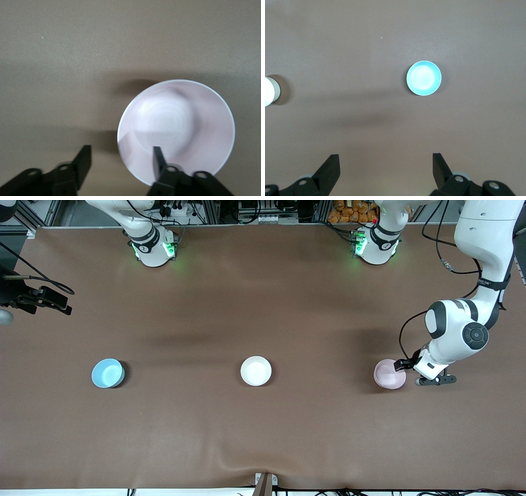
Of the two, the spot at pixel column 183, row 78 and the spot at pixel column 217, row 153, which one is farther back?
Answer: the spot at pixel column 183, row 78
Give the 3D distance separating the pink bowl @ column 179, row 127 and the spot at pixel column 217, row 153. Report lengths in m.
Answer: 0.050 meters
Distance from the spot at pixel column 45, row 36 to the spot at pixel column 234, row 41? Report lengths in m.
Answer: 0.226 meters
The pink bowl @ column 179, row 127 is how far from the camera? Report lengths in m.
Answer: 0.199 meters
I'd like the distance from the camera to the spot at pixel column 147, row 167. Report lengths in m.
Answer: 0.172 meters
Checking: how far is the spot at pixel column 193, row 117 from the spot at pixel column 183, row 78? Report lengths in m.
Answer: 0.049 meters
